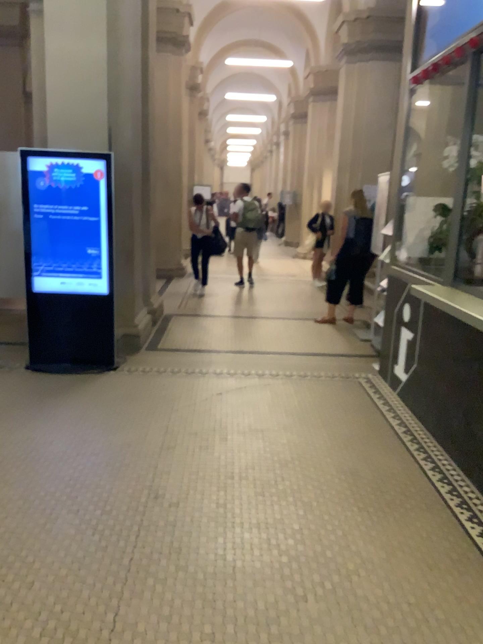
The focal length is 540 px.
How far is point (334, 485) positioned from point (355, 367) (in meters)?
2.14

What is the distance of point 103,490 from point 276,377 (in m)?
2.12

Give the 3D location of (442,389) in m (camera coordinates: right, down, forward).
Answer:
(1.27, 0.47, 3.40)

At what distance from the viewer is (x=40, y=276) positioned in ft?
15.0

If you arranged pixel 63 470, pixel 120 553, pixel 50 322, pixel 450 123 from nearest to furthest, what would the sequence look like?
1. pixel 120 553
2. pixel 63 470
3. pixel 450 123
4. pixel 50 322

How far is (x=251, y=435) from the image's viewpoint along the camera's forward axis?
11.4ft

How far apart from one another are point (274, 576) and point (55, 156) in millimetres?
3645

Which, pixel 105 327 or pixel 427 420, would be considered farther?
pixel 105 327

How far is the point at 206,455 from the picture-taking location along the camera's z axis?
3191 millimetres

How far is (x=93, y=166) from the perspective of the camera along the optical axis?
4.47 metres

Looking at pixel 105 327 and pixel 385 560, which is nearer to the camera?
pixel 385 560

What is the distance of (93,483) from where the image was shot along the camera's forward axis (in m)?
2.84

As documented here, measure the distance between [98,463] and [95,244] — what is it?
2.17 m

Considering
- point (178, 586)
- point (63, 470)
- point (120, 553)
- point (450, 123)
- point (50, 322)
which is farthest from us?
point (50, 322)

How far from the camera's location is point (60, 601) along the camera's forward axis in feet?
6.62

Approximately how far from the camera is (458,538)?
2.48m

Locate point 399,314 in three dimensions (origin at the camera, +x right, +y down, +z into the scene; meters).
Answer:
(1.23, 0.00, 4.18)

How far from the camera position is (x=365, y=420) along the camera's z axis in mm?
3789

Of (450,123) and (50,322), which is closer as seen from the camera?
(450,123)

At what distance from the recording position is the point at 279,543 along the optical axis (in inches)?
94.5

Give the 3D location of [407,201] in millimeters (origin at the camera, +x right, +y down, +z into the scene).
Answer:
(1458, -992, 4730)

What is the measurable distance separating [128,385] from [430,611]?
9.35 feet

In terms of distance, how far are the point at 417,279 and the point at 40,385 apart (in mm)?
2942
